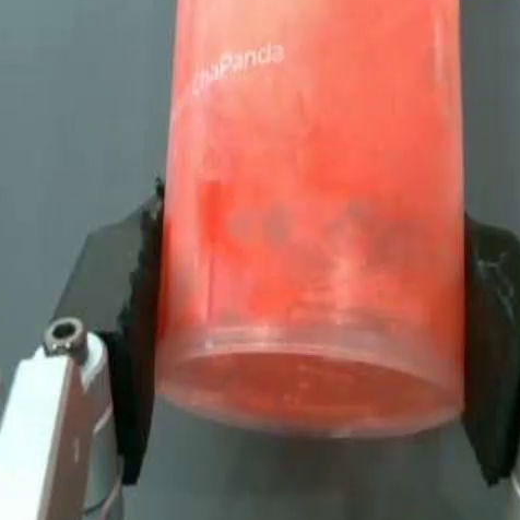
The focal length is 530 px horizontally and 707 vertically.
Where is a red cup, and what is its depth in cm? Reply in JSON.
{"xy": [311, 284], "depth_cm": 9.1}
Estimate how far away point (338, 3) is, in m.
0.098
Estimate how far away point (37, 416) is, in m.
0.069
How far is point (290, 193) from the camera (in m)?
0.094
